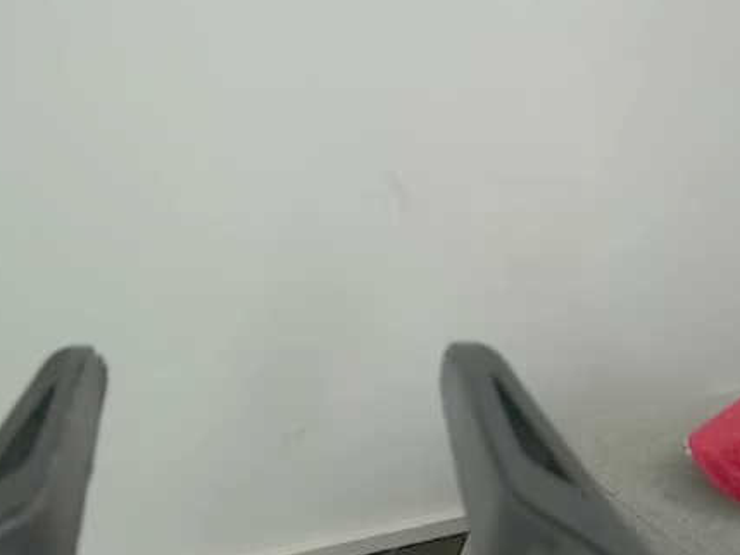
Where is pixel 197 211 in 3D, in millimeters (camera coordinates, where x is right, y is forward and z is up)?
(-132, 637, 51)

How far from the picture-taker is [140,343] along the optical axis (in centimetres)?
65.5

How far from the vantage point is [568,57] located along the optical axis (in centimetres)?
77.5

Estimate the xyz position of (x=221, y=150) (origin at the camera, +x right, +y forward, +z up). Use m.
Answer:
(-0.111, 0.627, 0.096)

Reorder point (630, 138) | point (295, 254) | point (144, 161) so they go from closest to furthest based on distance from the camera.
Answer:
point (144, 161) < point (295, 254) < point (630, 138)

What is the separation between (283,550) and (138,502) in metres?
0.18

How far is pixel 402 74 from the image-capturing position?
2.262 feet

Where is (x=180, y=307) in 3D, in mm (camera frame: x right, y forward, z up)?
(-152, 662, -24)

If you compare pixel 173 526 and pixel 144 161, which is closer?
pixel 144 161

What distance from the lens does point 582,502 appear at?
8.3 centimetres

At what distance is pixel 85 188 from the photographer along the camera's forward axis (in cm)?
57.9

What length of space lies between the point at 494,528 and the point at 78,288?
56.8 centimetres

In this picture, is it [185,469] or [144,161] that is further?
[185,469]

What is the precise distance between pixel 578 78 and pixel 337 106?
24.8cm

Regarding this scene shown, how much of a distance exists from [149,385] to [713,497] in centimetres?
41.6

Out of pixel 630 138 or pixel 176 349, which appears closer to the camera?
pixel 176 349

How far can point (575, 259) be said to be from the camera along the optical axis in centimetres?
89.3

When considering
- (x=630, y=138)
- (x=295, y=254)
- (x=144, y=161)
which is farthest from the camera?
(x=630, y=138)

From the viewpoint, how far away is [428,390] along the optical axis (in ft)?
2.82

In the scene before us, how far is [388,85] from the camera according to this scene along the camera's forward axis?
68.6 cm

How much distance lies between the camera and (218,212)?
647mm

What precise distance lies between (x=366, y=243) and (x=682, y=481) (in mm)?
308

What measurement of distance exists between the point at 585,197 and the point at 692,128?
14.0 centimetres
